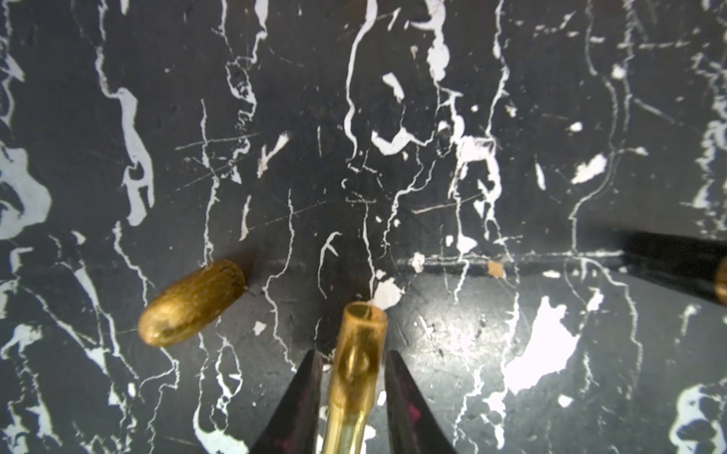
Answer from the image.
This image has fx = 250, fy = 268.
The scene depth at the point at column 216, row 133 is 0.10 m.
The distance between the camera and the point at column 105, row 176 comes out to 0.11 m.
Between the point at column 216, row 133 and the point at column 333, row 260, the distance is 0.07 m.
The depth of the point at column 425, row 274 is 0.11 m.
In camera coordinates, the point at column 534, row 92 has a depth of 0.10 m.
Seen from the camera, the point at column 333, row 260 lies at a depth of 0.11 m.
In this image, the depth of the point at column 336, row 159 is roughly 0.10 m.
